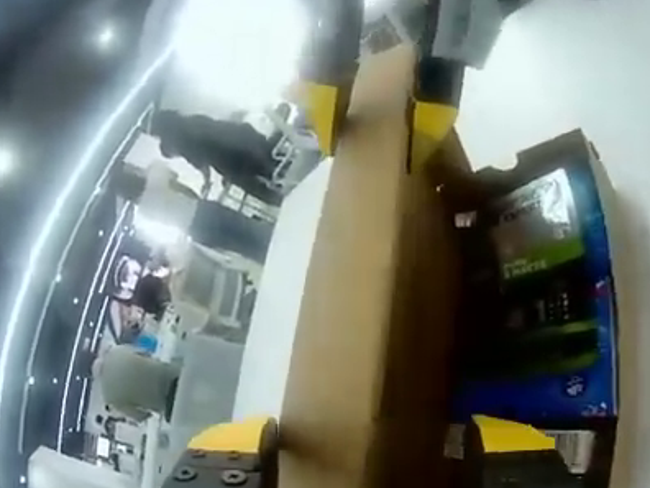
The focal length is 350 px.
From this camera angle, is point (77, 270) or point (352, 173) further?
point (77, 270)

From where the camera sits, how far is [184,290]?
202.3 cm

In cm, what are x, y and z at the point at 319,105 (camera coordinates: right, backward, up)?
(-0.4, -16.5, 6.9)

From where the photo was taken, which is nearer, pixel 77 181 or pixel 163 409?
pixel 163 409

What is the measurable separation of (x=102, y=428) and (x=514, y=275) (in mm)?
6089

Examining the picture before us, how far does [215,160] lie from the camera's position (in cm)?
293.1

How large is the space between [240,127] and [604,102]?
10.509 feet

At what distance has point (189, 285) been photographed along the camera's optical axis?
207.9cm

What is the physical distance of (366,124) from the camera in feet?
0.581

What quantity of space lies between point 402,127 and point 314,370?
120 mm

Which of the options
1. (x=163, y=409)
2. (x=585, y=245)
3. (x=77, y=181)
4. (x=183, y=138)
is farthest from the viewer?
(x=77, y=181)

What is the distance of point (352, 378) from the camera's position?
0.380 ft

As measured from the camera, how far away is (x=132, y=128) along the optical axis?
450.3 centimetres

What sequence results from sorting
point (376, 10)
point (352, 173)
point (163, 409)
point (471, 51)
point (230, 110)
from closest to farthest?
point (471, 51) < point (352, 173) < point (376, 10) < point (163, 409) < point (230, 110)

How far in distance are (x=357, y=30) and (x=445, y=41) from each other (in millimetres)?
42

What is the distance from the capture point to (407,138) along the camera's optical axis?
0.162 meters

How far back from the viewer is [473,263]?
0.284 meters

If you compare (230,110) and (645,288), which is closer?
(645,288)

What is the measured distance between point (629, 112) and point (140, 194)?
2560 millimetres

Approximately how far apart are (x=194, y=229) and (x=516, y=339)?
8.007 ft

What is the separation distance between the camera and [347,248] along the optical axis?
0.472 feet

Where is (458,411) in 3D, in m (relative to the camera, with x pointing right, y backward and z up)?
(0.103, -0.234, -0.131)

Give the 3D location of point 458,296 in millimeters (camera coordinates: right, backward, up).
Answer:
(115, -282, -45)
